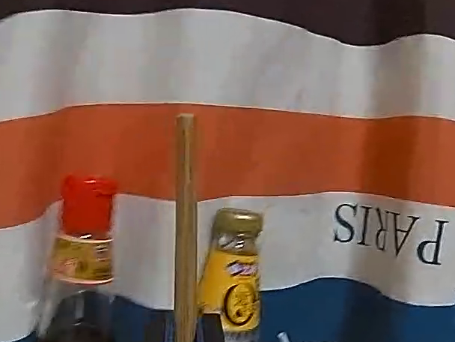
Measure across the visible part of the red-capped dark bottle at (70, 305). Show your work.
True size ≈ 4.5 cm
Edges: (43, 300), (112, 313)
Size in the image = √((112 - 43)² + (313 - 300)²) = 70 px
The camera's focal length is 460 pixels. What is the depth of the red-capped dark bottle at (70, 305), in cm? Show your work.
Distance from the camera = focal length × true size / size in the image = 460 × 4.5 / 70 = 29.6 cm
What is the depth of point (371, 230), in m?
0.367
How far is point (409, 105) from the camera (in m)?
0.316
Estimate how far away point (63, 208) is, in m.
0.278
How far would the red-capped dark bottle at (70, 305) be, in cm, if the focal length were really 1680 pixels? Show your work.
Distance from the camera = focal length × true size / size in the image = 1680 × 4.5 / 70 = 108.0 cm
